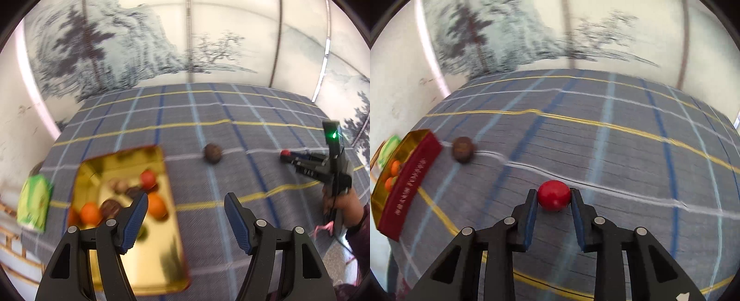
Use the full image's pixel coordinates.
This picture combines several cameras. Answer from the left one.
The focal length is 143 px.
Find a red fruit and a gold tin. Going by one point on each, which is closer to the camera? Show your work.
Red fruit: at (148, 177), depth ≈ 23.6 cm
Gold tin: at (162, 262), depth ≈ 16.7 cm
Depths: 16.7 < 23.6
Answer: gold tin
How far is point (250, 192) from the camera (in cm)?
23.7
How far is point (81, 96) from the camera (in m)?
0.61
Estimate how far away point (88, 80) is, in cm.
55.6
